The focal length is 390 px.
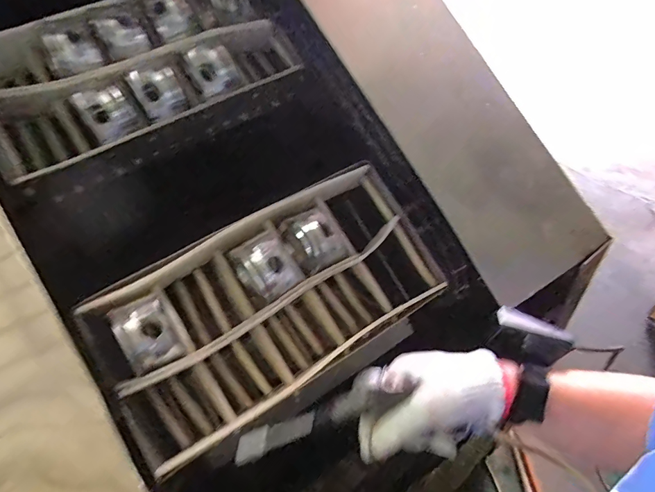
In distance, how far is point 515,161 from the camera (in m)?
0.585

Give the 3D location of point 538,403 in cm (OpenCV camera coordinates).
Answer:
(18.3, 13.6, 32.7)

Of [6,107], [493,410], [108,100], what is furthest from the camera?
[6,107]

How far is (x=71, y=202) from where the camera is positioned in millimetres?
541

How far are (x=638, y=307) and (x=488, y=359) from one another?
1.703 m

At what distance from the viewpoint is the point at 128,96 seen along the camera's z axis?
53.3 cm

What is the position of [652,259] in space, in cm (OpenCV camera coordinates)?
(133.1, 5.7, 154.3)

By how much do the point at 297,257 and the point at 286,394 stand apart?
0.180 metres

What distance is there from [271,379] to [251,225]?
213 millimetres

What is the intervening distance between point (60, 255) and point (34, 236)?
37mm

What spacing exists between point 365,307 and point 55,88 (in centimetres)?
51.0

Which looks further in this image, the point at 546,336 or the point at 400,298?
the point at 400,298

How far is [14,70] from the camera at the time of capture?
0.559 meters

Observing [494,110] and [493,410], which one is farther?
[494,110]

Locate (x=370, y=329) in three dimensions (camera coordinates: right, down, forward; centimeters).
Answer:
(6.0, 11.7, 53.6)

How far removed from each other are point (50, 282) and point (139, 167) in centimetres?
19.4

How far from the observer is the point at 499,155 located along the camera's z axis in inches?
23.18

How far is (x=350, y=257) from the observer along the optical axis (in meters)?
0.546

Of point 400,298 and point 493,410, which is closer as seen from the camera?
point 493,410

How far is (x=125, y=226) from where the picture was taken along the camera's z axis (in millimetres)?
586

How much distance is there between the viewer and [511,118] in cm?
56.6

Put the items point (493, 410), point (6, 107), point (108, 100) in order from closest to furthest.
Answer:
point (493, 410)
point (108, 100)
point (6, 107)

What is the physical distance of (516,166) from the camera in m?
0.588
